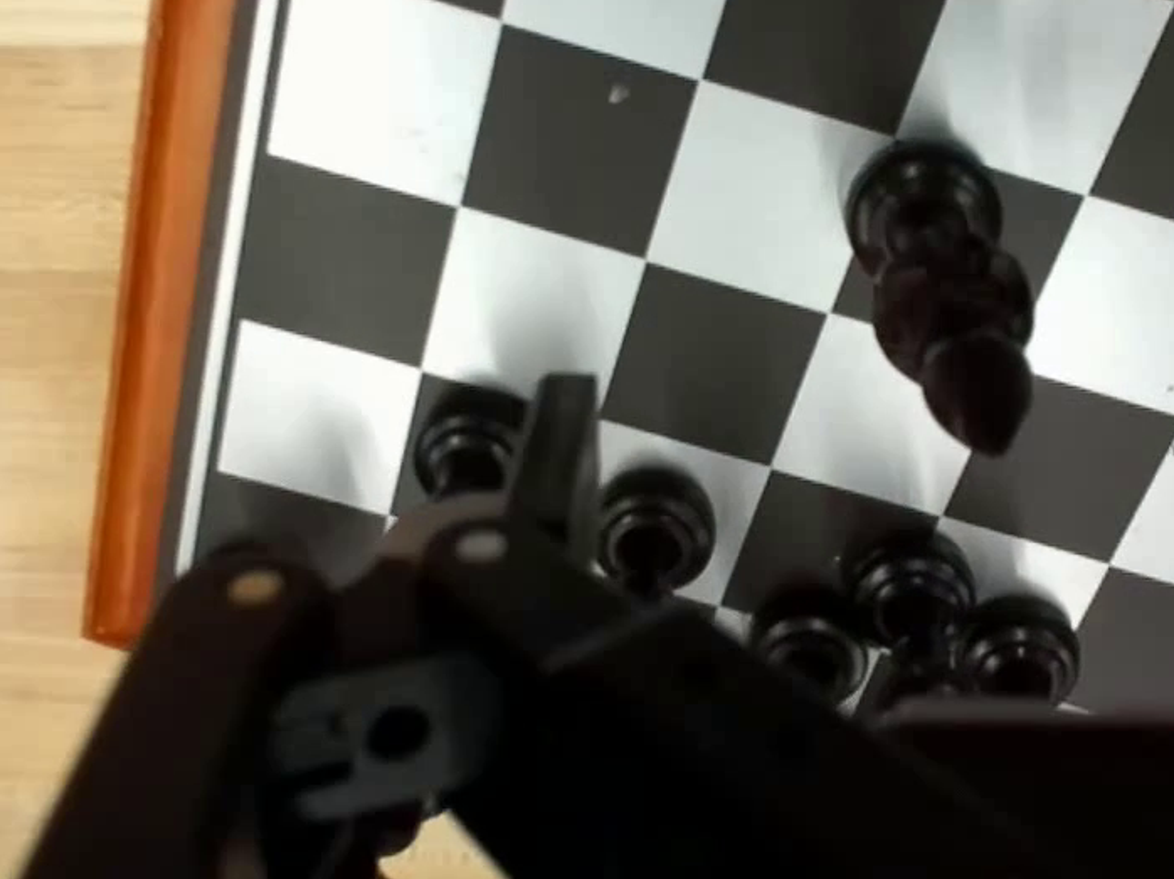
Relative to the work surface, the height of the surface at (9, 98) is 0 centimetres.
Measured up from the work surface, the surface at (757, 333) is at 2 centimetres.
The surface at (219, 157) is 2 centimetres above the work surface.
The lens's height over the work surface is 25 centimetres.
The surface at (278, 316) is 2 centimetres above the work surface.
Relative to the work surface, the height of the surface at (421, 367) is 2 centimetres.
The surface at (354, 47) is 2 centimetres above the work surface.
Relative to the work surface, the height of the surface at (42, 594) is 0 centimetres.
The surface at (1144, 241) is 2 centimetres above the work surface.
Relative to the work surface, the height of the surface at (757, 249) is 2 centimetres.
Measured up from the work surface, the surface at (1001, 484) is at 2 centimetres.
